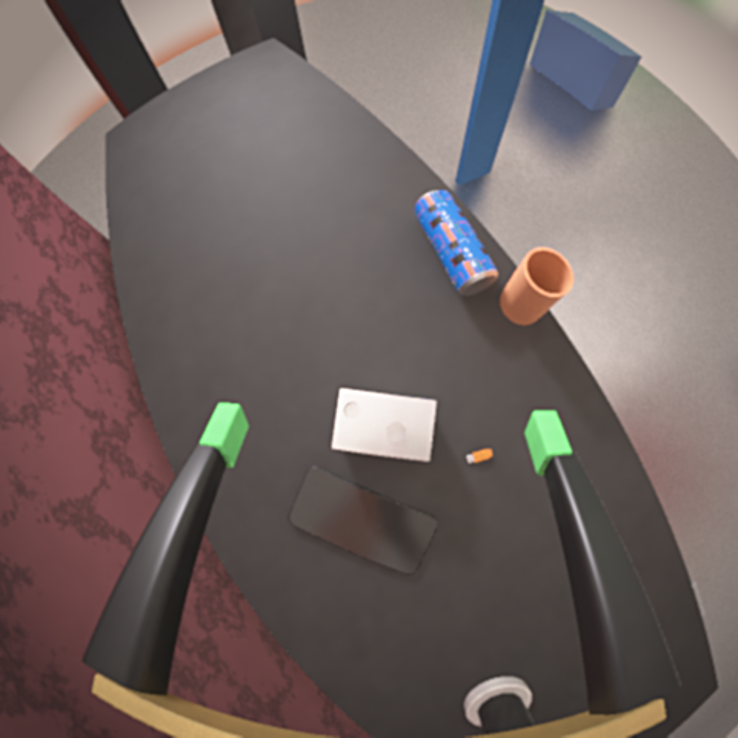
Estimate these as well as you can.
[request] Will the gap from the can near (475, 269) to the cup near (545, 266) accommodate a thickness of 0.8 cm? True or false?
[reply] True.
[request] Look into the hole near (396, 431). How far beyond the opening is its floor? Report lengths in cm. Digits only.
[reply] 0.4
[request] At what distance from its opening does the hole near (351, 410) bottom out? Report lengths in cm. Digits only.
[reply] 0.9
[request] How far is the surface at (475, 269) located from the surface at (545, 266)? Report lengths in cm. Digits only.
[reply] 8.2
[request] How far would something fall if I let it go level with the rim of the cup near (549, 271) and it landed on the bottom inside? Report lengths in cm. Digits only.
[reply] 8.2
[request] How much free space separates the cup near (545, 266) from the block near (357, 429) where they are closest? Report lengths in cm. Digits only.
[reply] 14.6
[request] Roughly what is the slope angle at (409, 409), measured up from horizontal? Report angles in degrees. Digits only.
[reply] 0
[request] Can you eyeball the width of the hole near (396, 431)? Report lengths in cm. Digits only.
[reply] 1.8
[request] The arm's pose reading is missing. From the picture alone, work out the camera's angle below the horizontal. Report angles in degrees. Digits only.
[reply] 77
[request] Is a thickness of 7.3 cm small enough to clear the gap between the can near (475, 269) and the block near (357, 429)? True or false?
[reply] True.
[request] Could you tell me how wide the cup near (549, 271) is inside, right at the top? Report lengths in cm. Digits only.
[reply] 5.2
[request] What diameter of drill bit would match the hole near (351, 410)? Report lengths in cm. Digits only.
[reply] 1.6
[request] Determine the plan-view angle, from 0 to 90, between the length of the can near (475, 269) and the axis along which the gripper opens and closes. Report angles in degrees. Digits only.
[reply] 66
